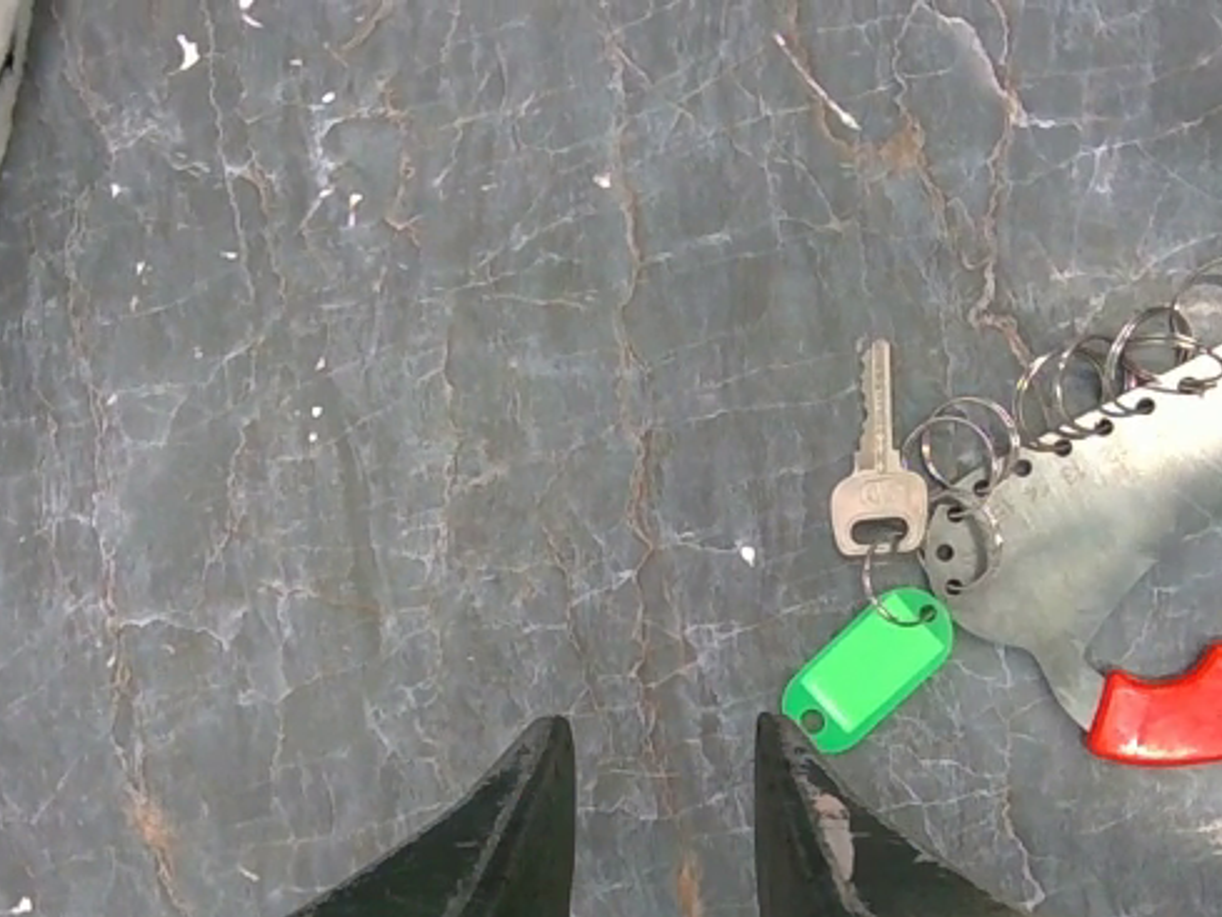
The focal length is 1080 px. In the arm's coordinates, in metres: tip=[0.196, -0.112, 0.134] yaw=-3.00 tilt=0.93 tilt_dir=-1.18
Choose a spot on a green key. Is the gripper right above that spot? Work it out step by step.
Green key: pixel (868, 670)
Spot straight below the gripper: (817, 681)
Gap right in the image ≈ 0.012 m
Gap up in the image ≈ 0.002 m
Image right, in the arm's axes = (cos(yaw), sin(yaw)) = (cos(-3.00), sin(-3.00)) = (-0.990, -0.141)
Image up, in the arm's axes = (-sin(yaw), cos(yaw)) = (0.141, -0.990)
Move = gap right × image right + gap up × image up = 0.012 × (-0.990, -0.141) + 0.002 × (0.141, -0.990) = (-0.012, -0.004) m
Goal = tip + move = (0.196, -0.112) + (-0.012, -0.004) = (0.184, -0.116) m
Distance to move = √((-0.012)² + (-0.004)²) = 0.013 m
Lined up (within 0.02 m)? 0.013 < 0.02, so yes
